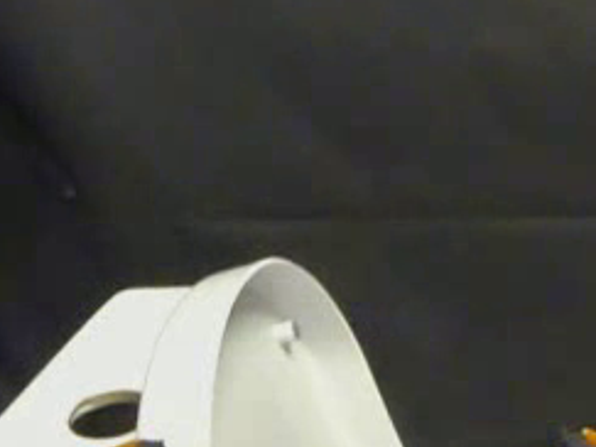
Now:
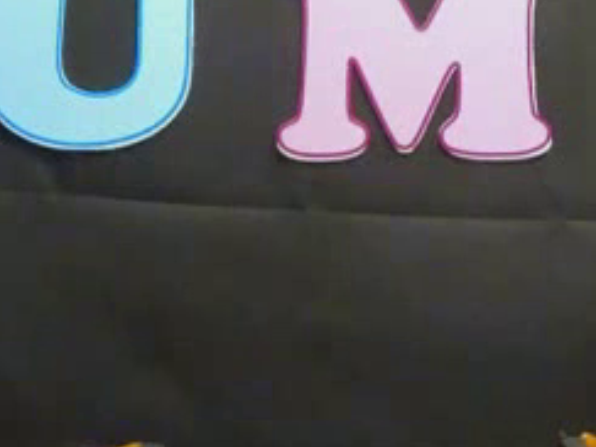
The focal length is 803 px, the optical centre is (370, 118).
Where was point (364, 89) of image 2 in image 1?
out of view
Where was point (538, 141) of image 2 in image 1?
out of view
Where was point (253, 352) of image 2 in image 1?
[420, 93]
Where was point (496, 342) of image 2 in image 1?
out of view
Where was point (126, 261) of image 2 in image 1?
out of view
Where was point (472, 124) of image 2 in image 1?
out of view
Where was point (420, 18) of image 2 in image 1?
out of view
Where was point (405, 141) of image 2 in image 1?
out of view
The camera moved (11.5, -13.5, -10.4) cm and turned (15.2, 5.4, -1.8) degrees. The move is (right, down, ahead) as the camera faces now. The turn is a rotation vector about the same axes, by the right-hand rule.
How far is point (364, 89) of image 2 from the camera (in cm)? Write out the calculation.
Match in image 1: out of view, so can't triangulate
Depth: about 100.6 cm
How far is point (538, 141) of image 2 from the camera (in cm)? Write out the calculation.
Match in image 1: out of view, so can't triangulate
Depth: about 103.2 cm
